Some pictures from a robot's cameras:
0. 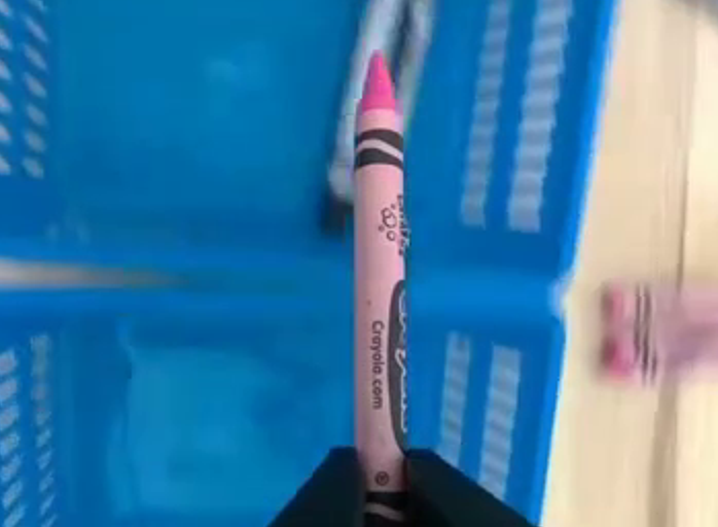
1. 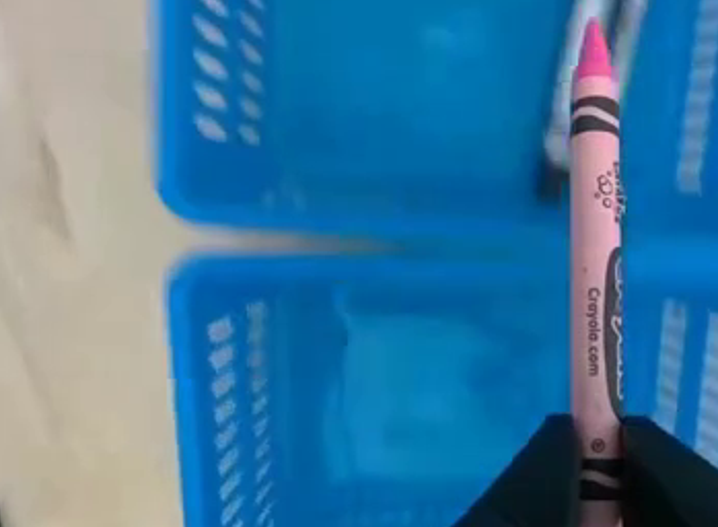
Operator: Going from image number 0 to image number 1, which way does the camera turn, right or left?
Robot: left
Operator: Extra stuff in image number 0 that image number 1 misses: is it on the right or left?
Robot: right
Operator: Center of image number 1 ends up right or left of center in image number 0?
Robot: left
